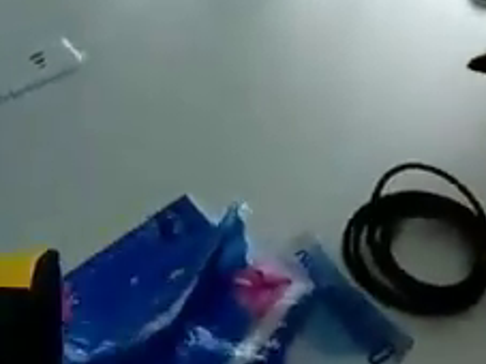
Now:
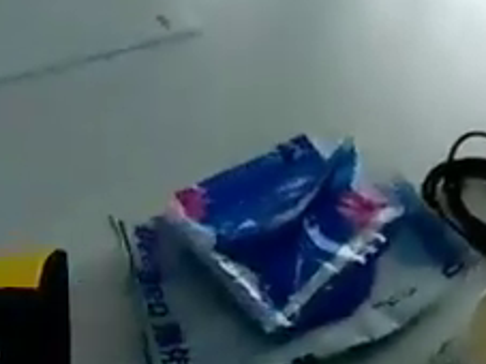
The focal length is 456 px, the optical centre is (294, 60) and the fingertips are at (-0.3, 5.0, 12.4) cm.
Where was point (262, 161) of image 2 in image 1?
[136, 238]
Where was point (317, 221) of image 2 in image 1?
[201, 321]
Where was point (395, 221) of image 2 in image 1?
[304, 301]
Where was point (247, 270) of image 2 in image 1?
out of view
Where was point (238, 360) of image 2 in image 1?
out of view
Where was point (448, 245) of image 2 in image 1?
[373, 326]
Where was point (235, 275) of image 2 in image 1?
out of view
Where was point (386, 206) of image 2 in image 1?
[292, 282]
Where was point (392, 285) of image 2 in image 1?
out of view
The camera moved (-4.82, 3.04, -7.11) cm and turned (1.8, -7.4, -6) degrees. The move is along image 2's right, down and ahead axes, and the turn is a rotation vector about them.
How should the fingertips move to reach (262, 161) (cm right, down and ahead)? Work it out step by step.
Match in image 1: (136, 238)
Lens distortion: too large to triangulate
Depth ≈ 30.8 cm
Right of the camera ≈ -2.2 cm
Down from the camera ≈ 7.0 cm
From the fingertips = (right, down, depth) - fingertips = (-2.2, 7.0, 30.8) - (-0.3, 5.0, 12.4) = (-1.9, 2.0, 18.4) cm
Is that point where the fingertips would close? no
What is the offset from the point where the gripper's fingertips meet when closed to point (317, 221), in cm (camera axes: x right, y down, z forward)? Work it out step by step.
Match in image 1: (201, 321)
Lens distortion: too large to triangulate
Depth ≈ 27.2 cm
Right of the camera ≈ 1.4 cm
Down from the camera ≈ 10.1 cm
From the fingertips = (right, down, depth) - fingertips = (1.4, 10.1, 27.2) - (-0.3, 5.0, 12.4) = (1.7, 5.1, 14.8) cm
Is that point where the fingertips would close? no
